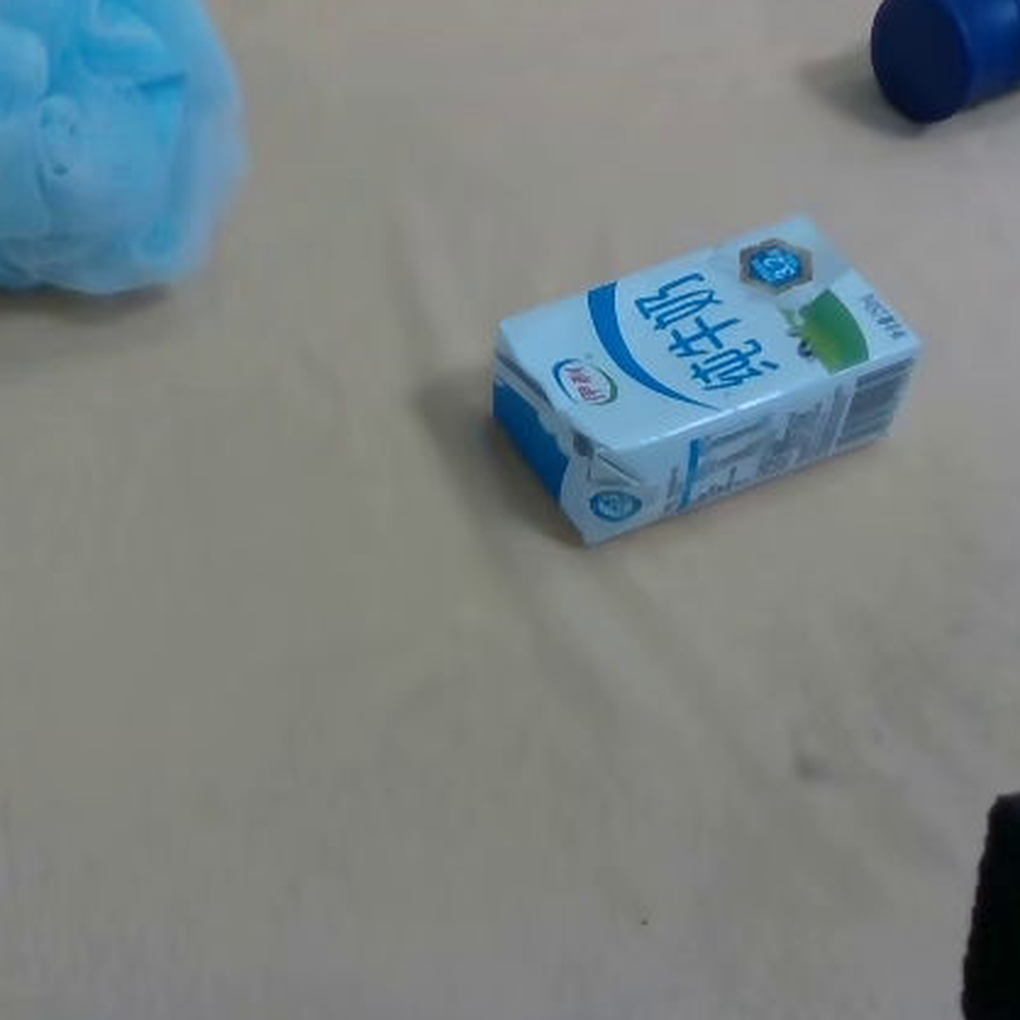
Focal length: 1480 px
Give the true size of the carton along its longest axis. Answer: 4.5 inches.
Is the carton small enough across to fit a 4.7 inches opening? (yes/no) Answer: Yes.
